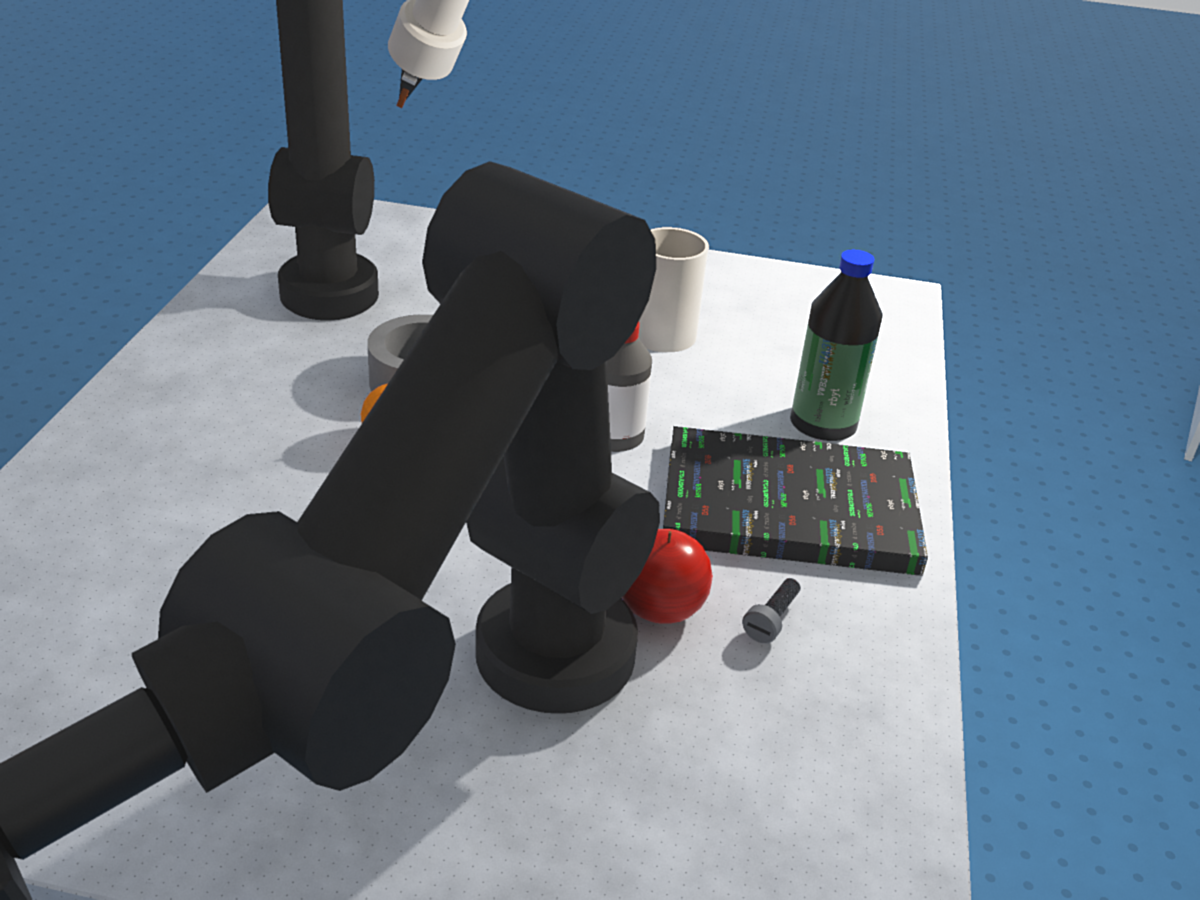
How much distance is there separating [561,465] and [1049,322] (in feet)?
7.657

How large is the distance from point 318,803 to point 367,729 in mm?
310

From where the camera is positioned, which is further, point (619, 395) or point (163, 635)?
point (619, 395)

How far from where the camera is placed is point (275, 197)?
1.292 m

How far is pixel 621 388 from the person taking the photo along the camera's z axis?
1.157 metres

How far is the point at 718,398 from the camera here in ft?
4.221

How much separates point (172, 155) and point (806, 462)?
2.613 m

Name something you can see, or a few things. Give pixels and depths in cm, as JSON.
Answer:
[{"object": "bottle", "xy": [838, 352], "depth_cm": 117.9}, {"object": "bolt", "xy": [770, 613], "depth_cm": 98.6}]

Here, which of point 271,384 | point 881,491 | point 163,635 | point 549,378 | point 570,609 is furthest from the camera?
point 271,384

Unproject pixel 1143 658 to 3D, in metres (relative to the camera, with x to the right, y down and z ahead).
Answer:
(0.859, 0.330, 1.989)

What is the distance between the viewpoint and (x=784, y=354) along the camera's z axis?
4.483 feet

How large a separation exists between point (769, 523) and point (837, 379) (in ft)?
0.607

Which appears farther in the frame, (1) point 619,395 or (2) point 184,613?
(1) point 619,395

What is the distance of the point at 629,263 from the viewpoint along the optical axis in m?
0.722

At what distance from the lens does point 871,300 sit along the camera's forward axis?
45.97 inches

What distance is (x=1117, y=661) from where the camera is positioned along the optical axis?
77.92 inches

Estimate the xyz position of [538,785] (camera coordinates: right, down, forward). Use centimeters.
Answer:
(-4.3, 23.3, 87.2)

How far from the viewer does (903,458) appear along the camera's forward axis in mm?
1185
